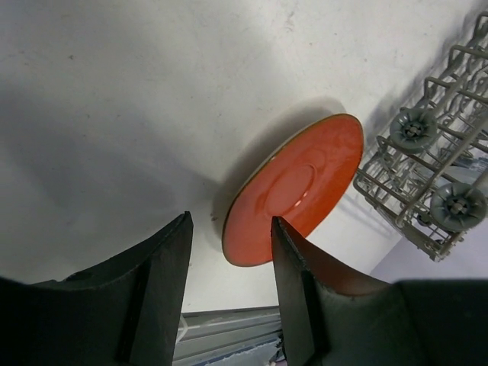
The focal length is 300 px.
After spinning the image half a turn, is the dish rack near column 432, row 178 on the left-hand side?

yes

If you faced the camera, which of your ears, left or right, would be farther from the dish rack near column 432, row 178?

right

